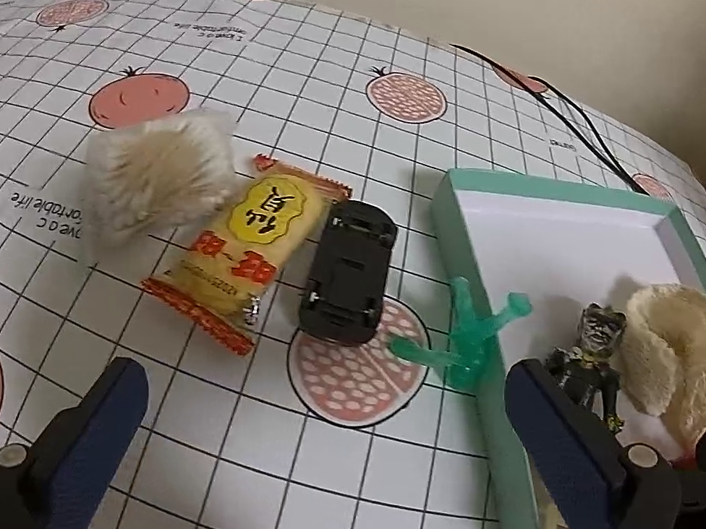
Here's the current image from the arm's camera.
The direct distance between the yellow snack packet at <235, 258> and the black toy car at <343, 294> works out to 2 in.
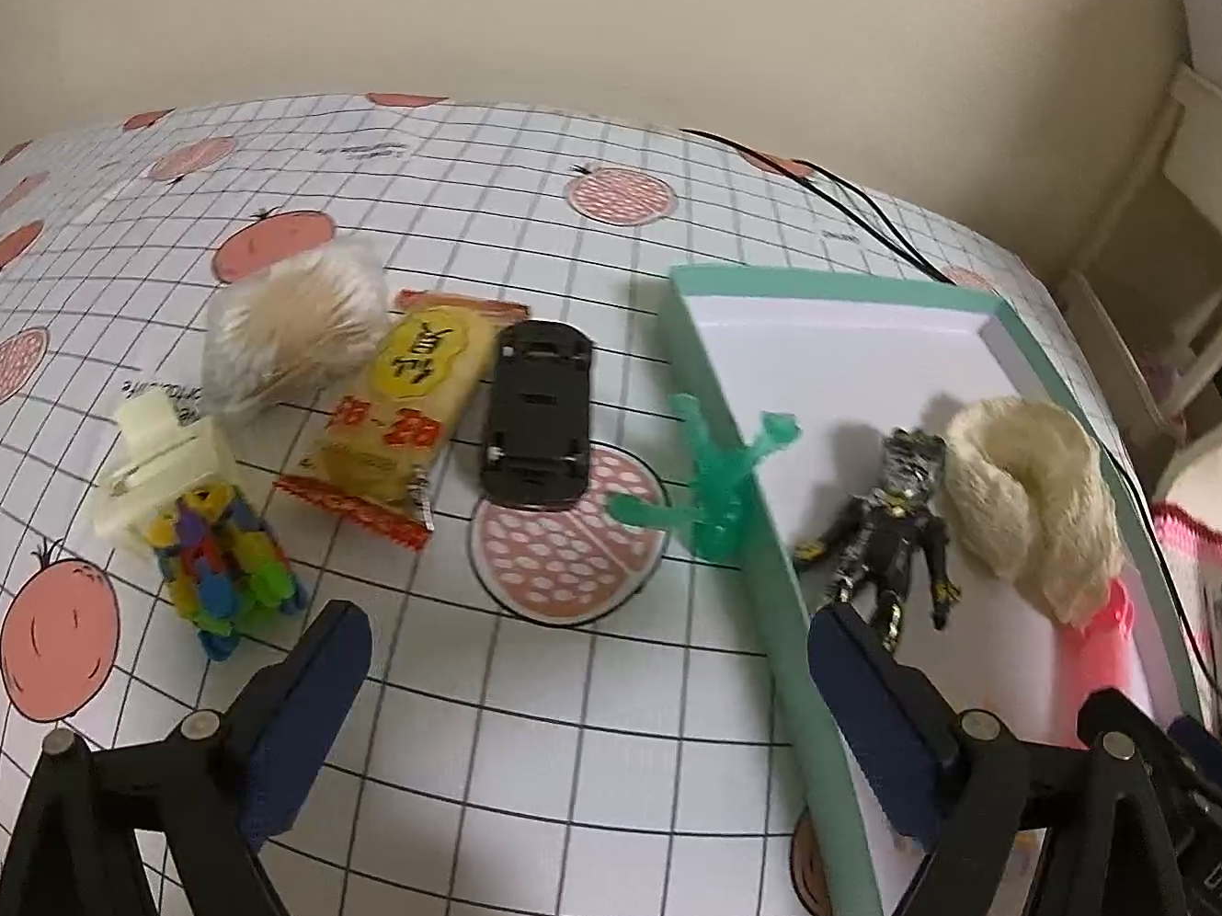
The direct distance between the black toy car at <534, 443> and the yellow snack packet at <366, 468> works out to 2 in.
